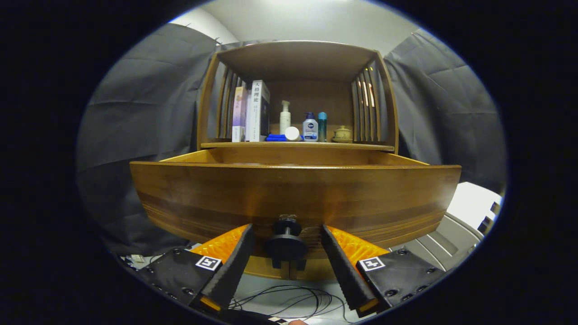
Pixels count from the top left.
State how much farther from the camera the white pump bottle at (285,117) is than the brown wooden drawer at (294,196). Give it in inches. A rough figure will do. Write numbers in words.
sixteen inches
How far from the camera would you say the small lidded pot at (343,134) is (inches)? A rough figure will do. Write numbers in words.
twenty-two inches
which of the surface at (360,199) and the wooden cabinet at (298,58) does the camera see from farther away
the wooden cabinet at (298,58)
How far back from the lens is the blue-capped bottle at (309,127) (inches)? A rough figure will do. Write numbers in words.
twenty-two inches
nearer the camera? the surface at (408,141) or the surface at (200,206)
the surface at (200,206)
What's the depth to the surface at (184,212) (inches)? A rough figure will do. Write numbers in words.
six inches
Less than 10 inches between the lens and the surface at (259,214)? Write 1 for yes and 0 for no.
1
